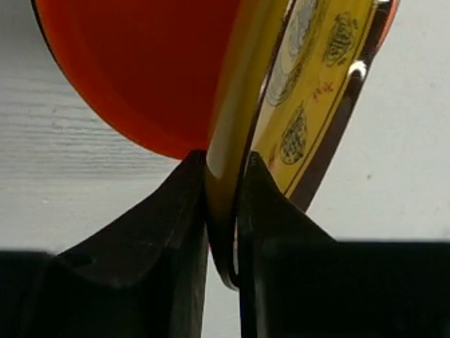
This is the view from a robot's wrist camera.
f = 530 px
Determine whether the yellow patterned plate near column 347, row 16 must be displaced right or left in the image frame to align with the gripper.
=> left
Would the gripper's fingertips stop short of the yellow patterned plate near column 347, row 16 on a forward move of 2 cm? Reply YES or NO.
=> YES.
